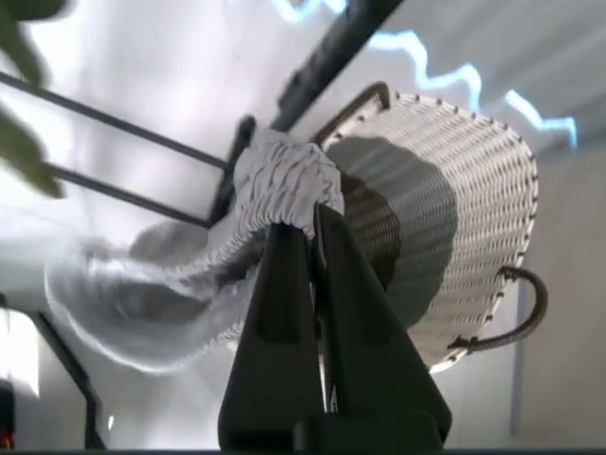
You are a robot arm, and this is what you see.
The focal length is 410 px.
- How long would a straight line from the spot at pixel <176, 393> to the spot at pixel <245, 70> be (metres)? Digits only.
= 0.742
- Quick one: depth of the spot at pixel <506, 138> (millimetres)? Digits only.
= 652
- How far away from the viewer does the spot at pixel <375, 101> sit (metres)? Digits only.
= 0.508
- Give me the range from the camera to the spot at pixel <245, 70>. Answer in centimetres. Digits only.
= 97.3
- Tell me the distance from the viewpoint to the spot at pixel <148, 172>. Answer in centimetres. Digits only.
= 85.0
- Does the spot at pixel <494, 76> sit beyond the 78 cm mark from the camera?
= Yes
